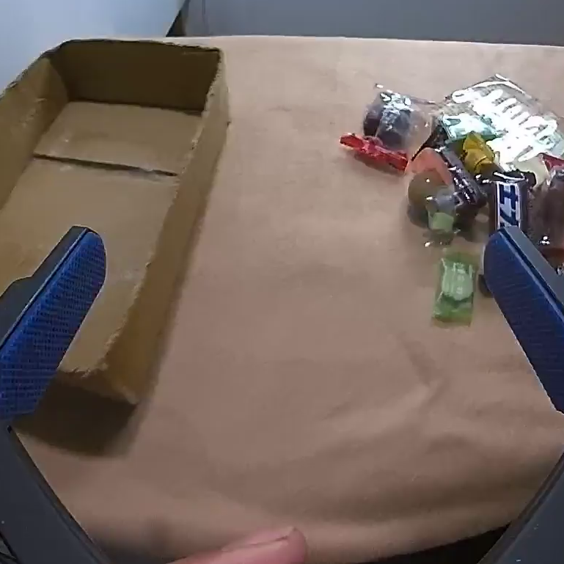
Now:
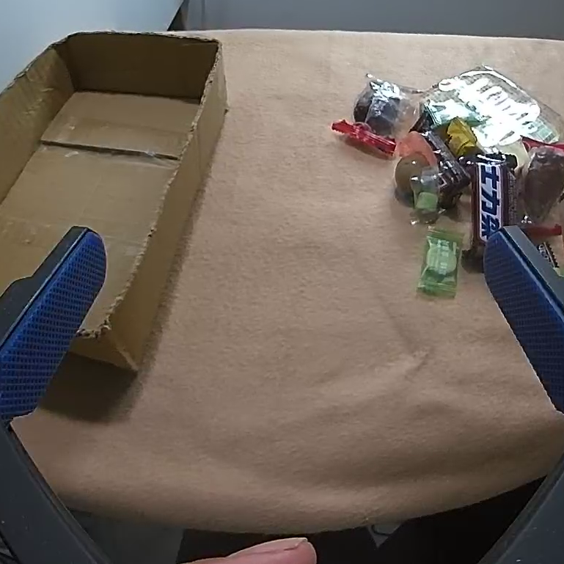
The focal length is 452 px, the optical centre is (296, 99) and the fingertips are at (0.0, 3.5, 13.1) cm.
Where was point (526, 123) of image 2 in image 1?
[544, 138]
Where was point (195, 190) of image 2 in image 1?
[196, 209]
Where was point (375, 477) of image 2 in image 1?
[389, 512]
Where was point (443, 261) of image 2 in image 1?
[459, 286]
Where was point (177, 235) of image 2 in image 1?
[178, 258]
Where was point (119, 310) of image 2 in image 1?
[116, 346]
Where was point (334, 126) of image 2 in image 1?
[343, 140]
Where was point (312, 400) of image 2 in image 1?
[322, 434]
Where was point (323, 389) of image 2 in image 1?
[334, 423]
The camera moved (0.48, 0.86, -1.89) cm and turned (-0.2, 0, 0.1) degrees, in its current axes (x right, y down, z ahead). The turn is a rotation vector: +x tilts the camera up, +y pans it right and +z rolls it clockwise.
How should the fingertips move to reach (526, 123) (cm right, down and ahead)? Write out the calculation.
Match in image 1: (544, 138)
Lens distortion: too large to triangulate
Estimated depth ≈ 31.9 cm
Right of the camera ≈ 17.9 cm
Down from the camera ≈ 1.9 cm
Offset = (right, down, depth) - fingertips = (17.9, 1.9, 31.9) - (0.0, 3.5, 13.1) = (17.9, -1.6, 18.8) cm
Between the fingers? no
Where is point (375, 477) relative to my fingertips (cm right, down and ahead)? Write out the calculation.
Match in image 1: (389, 512)
Lens distortion: too large to triangulate
Estimated depth ≈ 16.1 cm
Right of the camera ≈ 3.9 cm
Down from the camera ≈ 18.6 cm
Offset = (right, down, depth) - fingertips = (3.9, 18.6, 16.1) - (0.0, 3.5, 13.1) = (3.9, 15.1, 3.0) cm
Between the fingers? no
